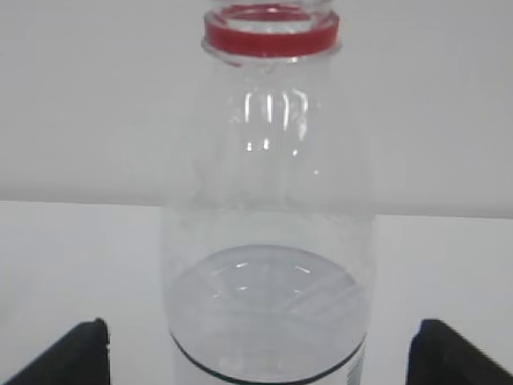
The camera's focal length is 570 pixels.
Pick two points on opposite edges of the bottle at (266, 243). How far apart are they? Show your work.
Actual size ≈ 15.3 cm
Edges: (162, 243), (373, 243)
Apparent size = 373 - 162 = 211 px
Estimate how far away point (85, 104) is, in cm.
42.5
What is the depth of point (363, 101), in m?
0.410
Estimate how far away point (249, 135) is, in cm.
42.9
